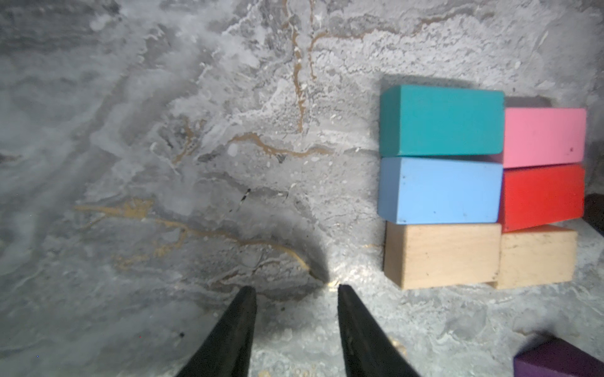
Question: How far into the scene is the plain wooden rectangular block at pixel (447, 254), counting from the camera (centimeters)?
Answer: Roughly 10.2 cm from the viewpoint.

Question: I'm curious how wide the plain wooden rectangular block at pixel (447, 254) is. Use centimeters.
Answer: 2.9 cm or so.

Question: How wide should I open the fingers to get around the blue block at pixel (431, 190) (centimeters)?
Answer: Close to 2.8 cm.

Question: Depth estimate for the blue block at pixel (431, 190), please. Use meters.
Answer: The camera is 0.097 m from the blue block at pixel (431, 190).

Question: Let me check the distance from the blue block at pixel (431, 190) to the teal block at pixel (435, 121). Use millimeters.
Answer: About 29 mm, straight-line.

